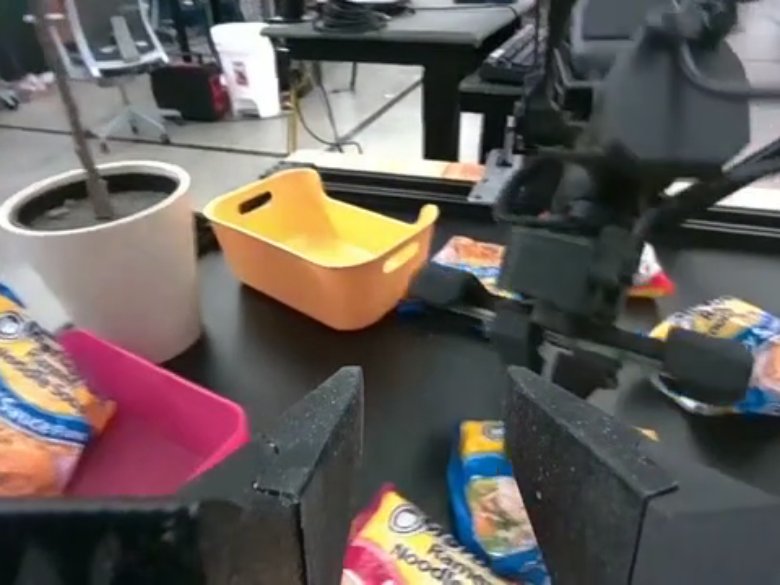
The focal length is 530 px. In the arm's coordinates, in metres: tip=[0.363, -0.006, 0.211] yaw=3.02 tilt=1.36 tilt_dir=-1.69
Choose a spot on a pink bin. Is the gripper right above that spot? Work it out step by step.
Pink bin: at (177, 428)
Going straight down, the gripper lands: below the image
Gap right in the image ~ -0.155 m
Gap up in the image ~ 0.175 m
Image right, in the arm's axes = (cos(yaw), sin(yaw)) = (cos(3.02), sin(3.02)) = (-0.993, 0.121)
Image up, in the arm's axes = (-sin(yaw), cos(yaw)) = (-0.121, -0.993)
Move = gap right * image right + gap up * image up = -0.155 * (-0.993, 0.121) + 0.175 * (-0.121, -0.993) = (0.133, -0.193) m
Target = tip + move = (0.363, -0.006) + (0.133, -0.193) = (0.496, -0.199) m
Distance to move = sqrt(0.133**2 + (-0.193)**2) = 0.234 m
Lined up (within 0.02 m)? 0.234 >= 0.02, so no
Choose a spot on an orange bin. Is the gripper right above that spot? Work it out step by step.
Orange bin: at (311, 273)
Going straight down, the gripper lands: below the image
Gap right in the image ~ -0.073 m
Gap up in the image ~ 0.295 m
Image right, in the arm's axes = (cos(yaw), sin(yaw)) = (cos(3.02), sin(3.02)) = (-0.993, 0.121)
Image up, in the arm's axes = (-sin(yaw), cos(yaw)) = (-0.121, -0.993)
Move = gap right * image right + gap up * image up = -0.073 * (-0.993, 0.121) + 0.295 * (-0.121, -0.993) = (0.037, -0.302) m
Target = tip + move = (0.363, -0.006) + (0.037, -0.302) = (0.400, -0.308) m
Distance to move = sqrt(0.037**2 + (-0.302)**2) = 0.304 m
Lined up (within 0.02 m)? 0.304 >= 0.02, so no
